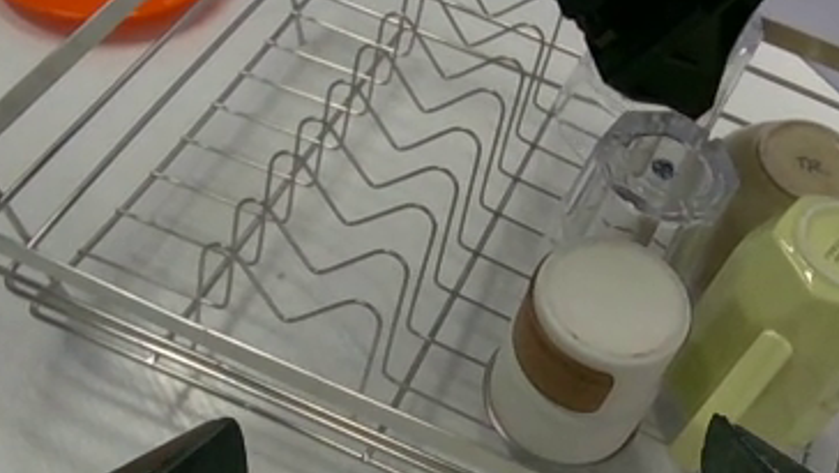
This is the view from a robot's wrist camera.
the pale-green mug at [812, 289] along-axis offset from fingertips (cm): 16.0
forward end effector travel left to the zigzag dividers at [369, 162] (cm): 33.0
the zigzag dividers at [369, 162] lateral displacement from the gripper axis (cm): 7.4 left
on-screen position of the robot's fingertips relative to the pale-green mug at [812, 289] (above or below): below
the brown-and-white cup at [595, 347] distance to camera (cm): 34.9
